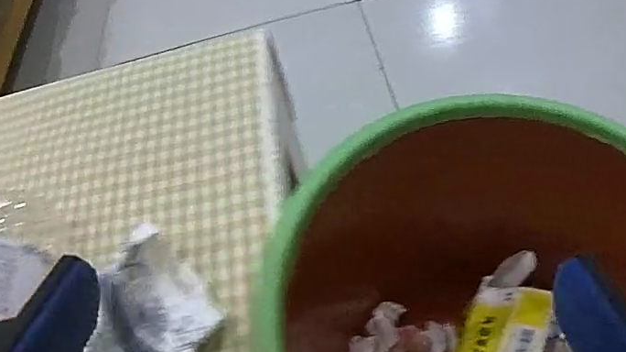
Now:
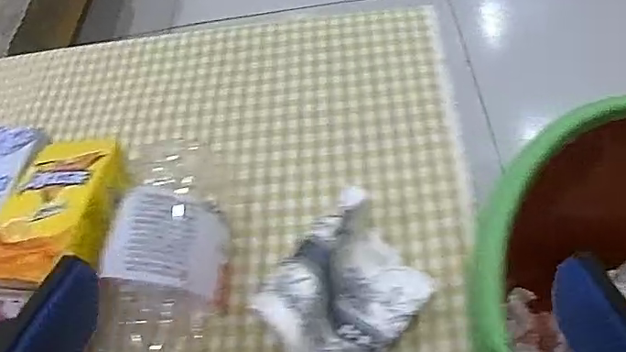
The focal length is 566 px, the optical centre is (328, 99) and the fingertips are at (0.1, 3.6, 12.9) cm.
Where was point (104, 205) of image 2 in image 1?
out of view
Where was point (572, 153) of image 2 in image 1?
[380, 167]
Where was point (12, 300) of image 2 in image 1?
out of view
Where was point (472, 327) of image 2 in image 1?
out of view
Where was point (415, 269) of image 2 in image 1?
[213, 296]
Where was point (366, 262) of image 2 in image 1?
[171, 292]
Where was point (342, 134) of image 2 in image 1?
[179, 166]
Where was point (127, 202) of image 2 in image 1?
out of view
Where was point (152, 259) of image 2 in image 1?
out of view
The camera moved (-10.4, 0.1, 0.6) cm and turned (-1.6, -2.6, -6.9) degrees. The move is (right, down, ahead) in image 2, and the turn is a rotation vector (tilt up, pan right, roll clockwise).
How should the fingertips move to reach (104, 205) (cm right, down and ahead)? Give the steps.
In image 1: out of view, so can't triangulate
Depth ≈ 29.5 cm
Right of the camera ≈ -12.5 cm
Down from the camera ≈ 6.0 cm
Offset = (right, down, depth) - fingertips = (-12.5, 6.0, 29.5) - (0.1, 3.6, 12.9) = (-12.6, 2.4, 16.6) cm
Would closing now pinch that exact spot? no
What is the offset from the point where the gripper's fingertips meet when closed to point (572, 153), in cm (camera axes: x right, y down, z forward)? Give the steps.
In image 1: (380, 167)
Lens distortion: too large to triangulate
Depth ≈ 30.3 cm
Right of the camera ≈ 14.0 cm
Down from the camera ≈ 3.1 cm
Offset = (right, down, depth) - fingertips = (14.0, 3.1, 30.3) - (0.1, 3.6, 12.9) = (13.9, -0.5, 17.4) cm
Would closing now pinch that exact spot? no
